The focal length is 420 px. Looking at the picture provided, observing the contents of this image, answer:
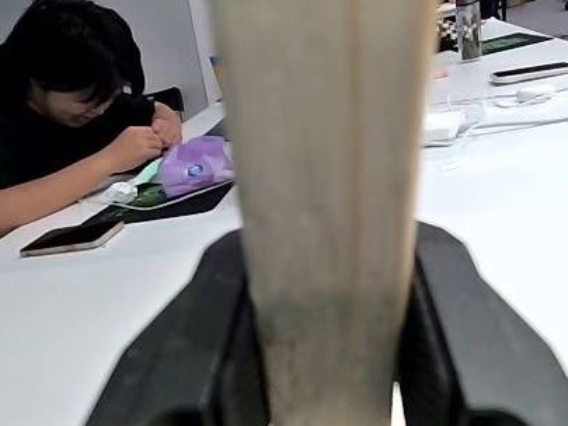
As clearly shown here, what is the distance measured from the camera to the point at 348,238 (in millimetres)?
59

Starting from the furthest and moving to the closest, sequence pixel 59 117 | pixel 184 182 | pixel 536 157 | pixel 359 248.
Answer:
1. pixel 59 117
2. pixel 184 182
3. pixel 536 157
4. pixel 359 248

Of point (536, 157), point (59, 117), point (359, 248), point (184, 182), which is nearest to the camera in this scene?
point (359, 248)

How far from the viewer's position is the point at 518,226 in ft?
1.195

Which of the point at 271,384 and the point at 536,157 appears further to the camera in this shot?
the point at 536,157

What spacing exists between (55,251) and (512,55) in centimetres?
98.6

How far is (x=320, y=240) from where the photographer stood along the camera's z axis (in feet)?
0.197

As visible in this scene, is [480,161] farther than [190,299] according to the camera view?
Yes

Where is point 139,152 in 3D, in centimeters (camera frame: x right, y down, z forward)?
(-28.0, -11.9, 85.8)

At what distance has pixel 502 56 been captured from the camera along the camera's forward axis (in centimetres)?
94.7

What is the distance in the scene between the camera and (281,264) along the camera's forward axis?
6.2 centimetres

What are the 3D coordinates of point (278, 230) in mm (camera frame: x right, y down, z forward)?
(-1, 2, 61)

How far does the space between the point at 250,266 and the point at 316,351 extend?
18 millimetres

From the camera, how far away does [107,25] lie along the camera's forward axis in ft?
2.964

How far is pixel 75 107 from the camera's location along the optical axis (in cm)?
90.4

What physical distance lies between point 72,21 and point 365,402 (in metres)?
0.992

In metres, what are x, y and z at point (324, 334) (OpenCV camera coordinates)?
(0.006, 0.019, 0.066)

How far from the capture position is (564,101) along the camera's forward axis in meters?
0.599

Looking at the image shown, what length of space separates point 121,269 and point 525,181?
1.513 feet

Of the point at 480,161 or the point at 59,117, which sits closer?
the point at 480,161

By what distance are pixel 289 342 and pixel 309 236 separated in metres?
0.019

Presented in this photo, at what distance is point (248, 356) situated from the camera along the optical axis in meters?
0.064

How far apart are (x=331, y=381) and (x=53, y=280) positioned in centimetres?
55.0
